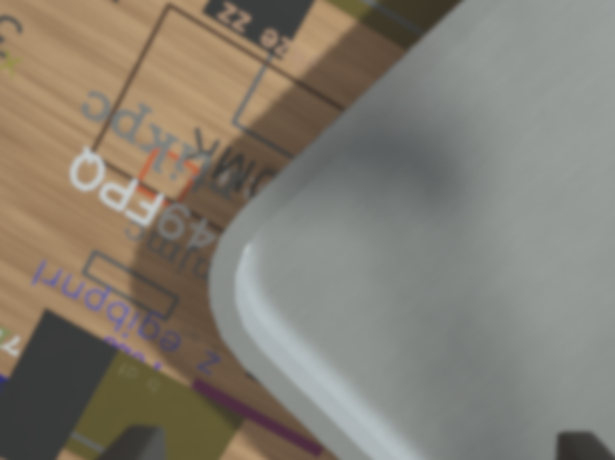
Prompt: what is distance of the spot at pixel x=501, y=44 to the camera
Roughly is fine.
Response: The spot at pixel x=501, y=44 sits 8 inches from the camera.

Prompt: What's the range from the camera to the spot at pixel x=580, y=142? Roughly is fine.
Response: Along the camera's viewing axis, the spot at pixel x=580, y=142 is 8 inches out.

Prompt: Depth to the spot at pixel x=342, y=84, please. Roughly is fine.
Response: Relative to the camera, the spot at pixel x=342, y=84 sits at a depth of 8 inches.

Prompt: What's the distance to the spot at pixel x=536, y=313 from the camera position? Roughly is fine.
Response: The spot at pixel x=536, y=313 appears at a camera distance of 8 inches.

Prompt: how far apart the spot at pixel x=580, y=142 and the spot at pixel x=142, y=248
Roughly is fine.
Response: In the real scene, the spot at pixel x=580, y=142 and the spot at pixel x=142, y=248 are separated by 5 inches, point to point.

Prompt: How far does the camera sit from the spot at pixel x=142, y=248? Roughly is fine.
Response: The range from the camera to the spot at pixel x=142, y=248 is 9 inches.

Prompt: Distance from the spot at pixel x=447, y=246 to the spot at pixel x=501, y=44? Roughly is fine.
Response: In the real scene, the spot at pixel x=501, y=44 and the spot at pixel x=447, y=246 are separated by 2 inches, point to point.

